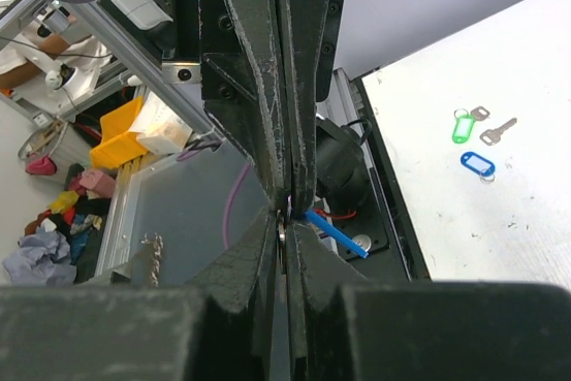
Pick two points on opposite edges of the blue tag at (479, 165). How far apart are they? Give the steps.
True size ≈ 4.9 cm
Edge pixels: (462, 154), (493, 174)
Size in the image = √((493 − 462)² + (174 − 154)²) = 37 px
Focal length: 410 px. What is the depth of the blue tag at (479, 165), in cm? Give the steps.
Distance from the camera = focal length × true size ÷ size in the image = 410 × 4.9 ÷ 37 = 54.3 cm
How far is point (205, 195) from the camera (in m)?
0.778
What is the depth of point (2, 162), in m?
2.411
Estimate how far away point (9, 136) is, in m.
2.529
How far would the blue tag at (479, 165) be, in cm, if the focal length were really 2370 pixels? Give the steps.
Distance from the camera = focal length × true size ÷ size in the image = 2370 × 4.9 ÷ 37 = 313.9 cm
